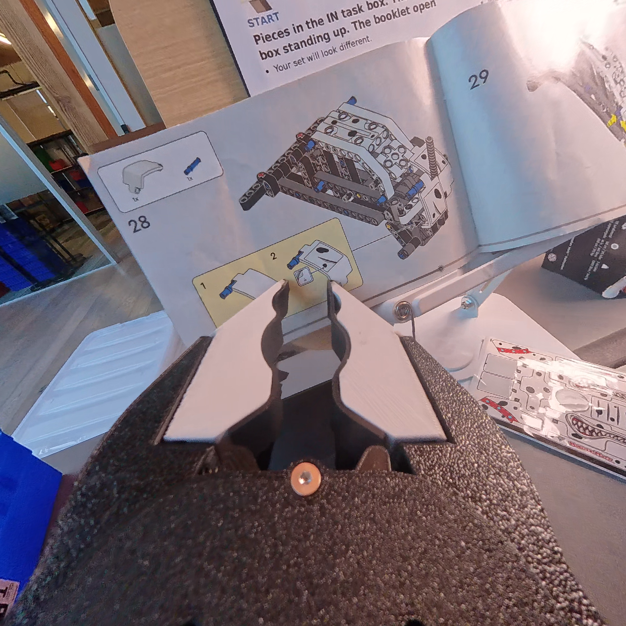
please estimate depth for the instruction booklet at pixel (305, 189)
[A] 251 millimetres [B] 140 millimetres
=> [B] 140 millimetres
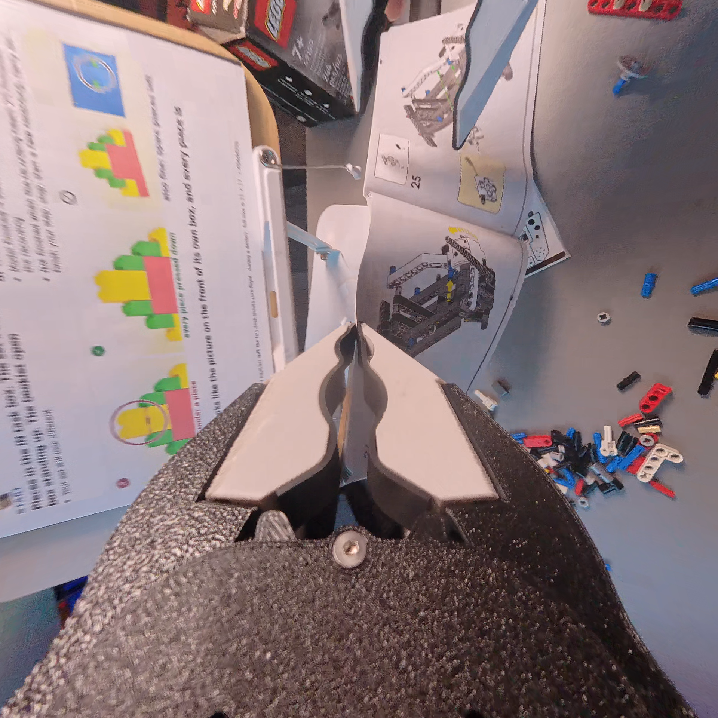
please estimate depth for point (3, 649)
[A] 2652 millimetres [B] 1812 millimetres [C] 846 millimetres [D] 1238 millimetres
=> [A] 2652 millimetres
